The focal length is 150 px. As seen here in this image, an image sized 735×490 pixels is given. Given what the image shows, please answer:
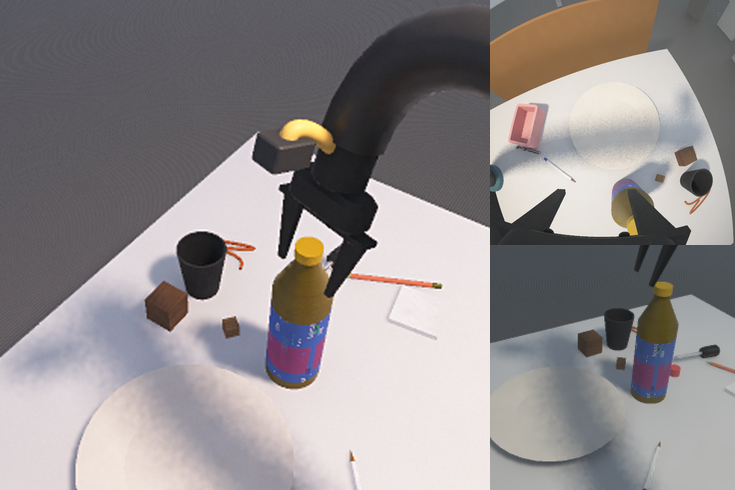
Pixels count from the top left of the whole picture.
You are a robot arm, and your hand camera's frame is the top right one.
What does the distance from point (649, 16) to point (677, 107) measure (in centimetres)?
35.8

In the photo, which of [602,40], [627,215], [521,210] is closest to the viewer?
[627,215]

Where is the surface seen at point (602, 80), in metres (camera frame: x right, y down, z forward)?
(-0.030, -0.127, 0.429)

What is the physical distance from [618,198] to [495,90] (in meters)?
0.653

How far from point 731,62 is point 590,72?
2117 millimetres

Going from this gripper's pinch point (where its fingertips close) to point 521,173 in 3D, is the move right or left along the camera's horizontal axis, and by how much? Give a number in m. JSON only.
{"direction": "left", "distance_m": 0.253}

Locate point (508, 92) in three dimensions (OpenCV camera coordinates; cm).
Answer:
(-48.1, -14.2, 54.9)

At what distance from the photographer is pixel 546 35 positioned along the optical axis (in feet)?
1.264

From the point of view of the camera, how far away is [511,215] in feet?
1.038

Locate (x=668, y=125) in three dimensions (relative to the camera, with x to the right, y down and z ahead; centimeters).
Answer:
(15.8, 0.9, 39.1)

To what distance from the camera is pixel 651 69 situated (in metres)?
0.440

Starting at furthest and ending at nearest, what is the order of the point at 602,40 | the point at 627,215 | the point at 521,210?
the point at 602,40 → the point at 521,210 → the point at 627,215

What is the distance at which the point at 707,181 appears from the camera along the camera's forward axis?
293mm

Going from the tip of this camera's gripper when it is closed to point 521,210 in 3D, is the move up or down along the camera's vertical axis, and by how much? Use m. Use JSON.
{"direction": "down", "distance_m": 0.205}

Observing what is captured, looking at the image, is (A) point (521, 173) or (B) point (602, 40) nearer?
(A) point (521, 173)

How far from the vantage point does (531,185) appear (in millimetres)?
347

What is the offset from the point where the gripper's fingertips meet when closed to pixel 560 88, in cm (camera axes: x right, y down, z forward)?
(-14.6, -16.7, 30.5)

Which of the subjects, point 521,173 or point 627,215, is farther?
point 521,173

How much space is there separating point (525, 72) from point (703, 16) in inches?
109.69

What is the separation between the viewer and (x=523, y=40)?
358 millimetres

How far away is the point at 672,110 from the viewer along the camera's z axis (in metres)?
0.403

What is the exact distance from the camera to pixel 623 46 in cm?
57.5

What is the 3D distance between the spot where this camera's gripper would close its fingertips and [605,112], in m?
0.293

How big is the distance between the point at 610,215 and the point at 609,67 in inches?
16.92

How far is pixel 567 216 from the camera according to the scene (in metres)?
0.327

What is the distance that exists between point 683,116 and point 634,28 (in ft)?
1.239

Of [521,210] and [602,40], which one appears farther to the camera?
[602,40]
